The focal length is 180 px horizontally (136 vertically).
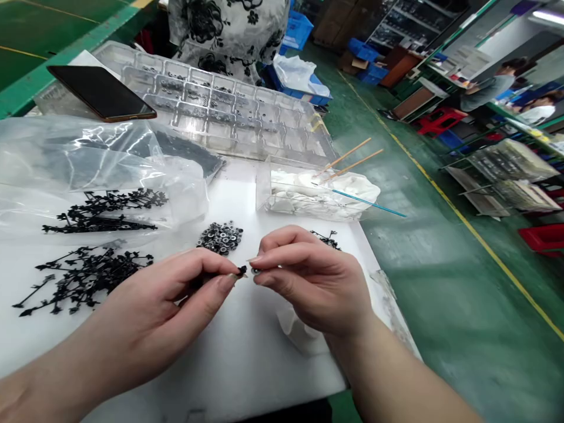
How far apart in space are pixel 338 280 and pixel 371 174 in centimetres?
267.2

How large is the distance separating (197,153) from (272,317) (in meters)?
0.323

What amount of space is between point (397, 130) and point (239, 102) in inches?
158.48

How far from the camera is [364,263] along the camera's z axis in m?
0.350

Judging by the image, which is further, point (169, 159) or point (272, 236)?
point (169, 159)

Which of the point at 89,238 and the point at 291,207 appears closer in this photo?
the point at 89,238

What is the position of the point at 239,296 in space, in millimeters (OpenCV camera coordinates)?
(-52, 135, 213)

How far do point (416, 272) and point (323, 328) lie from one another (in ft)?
6.916

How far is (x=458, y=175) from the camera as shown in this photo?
3437mm

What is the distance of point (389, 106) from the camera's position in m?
3.711

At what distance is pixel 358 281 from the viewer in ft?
0.508

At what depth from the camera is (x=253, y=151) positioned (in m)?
0.368

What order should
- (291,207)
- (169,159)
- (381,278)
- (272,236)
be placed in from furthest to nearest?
(381,278) > (291,207) > (169,159) > (272,236)

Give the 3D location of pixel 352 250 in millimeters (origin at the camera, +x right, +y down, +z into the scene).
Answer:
(119, 90, 350)

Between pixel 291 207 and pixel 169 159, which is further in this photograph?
pixel 291 207

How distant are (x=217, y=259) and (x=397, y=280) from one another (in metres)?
1.887

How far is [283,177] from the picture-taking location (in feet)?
1.114

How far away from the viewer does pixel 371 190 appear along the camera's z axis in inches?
14.20

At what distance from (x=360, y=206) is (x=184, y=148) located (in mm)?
321

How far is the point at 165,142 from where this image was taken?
9.65 inches

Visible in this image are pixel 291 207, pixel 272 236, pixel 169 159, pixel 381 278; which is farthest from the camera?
pixel 381 278

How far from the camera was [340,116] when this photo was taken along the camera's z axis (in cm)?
277.7

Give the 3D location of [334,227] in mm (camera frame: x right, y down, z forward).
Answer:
(94, 39, 365)
